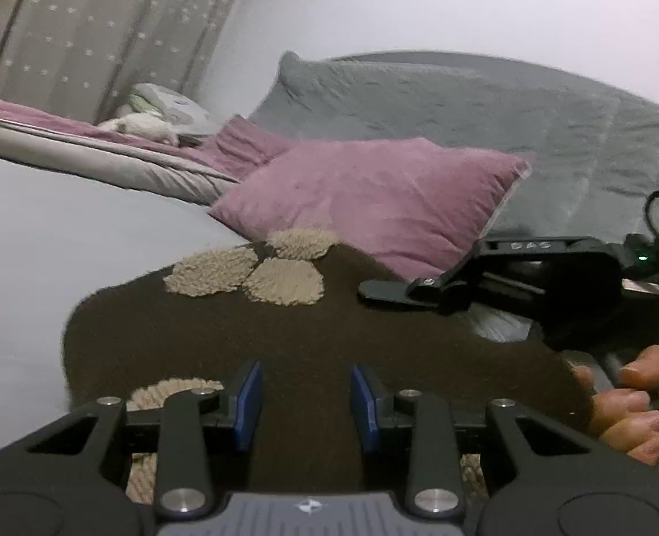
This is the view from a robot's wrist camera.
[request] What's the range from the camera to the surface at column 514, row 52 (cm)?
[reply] approx. 103.5cm
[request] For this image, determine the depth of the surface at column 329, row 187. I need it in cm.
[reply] approx. 82.9cm
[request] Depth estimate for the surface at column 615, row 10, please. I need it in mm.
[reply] approx. 814mm
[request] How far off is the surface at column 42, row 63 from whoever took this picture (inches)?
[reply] approx. 66.7in
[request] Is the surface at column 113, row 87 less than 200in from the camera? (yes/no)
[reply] yes
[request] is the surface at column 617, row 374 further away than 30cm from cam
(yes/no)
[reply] no
